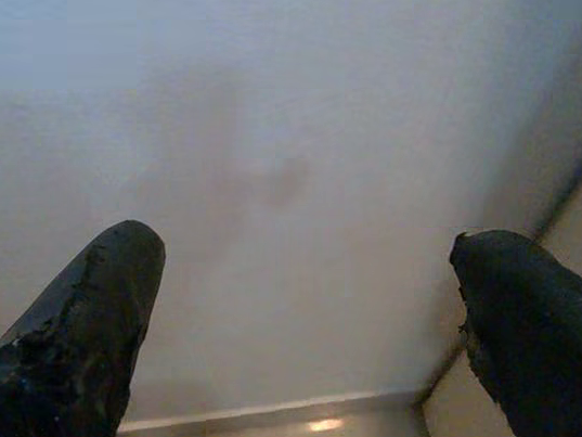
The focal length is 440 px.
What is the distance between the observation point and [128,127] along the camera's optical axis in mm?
267

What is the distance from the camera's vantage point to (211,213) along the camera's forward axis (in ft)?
1.12

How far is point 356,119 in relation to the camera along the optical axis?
29.8 cm

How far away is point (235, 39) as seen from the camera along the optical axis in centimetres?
23.5

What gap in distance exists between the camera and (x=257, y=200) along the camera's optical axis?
1.118 ft

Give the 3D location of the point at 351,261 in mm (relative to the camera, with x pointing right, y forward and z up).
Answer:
(58, 427, -42)

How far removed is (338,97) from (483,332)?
21.7cm

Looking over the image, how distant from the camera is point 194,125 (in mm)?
275

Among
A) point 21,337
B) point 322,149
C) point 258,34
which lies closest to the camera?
point 21,337

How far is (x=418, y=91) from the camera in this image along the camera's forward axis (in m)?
0.29

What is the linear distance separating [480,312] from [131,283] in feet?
0.23

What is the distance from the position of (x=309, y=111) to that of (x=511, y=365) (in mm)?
229

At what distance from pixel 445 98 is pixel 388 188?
0.09 meters

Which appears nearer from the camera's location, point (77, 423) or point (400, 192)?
point (77, 423)

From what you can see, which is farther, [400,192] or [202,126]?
[400,192]

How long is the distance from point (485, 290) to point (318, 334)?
1.515 feet

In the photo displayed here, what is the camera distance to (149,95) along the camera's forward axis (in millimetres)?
252

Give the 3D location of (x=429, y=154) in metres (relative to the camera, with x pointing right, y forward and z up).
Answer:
(0.104, 0.333, 0.048)

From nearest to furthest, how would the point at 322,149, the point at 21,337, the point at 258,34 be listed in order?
the point at 21,337, the point at 258,34, the point at 322,149

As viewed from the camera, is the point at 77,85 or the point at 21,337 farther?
the point at 77,85

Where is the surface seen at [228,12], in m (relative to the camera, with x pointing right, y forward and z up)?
(-0.033, 0.223, 0.107)

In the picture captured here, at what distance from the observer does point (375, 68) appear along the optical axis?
270 millimetres
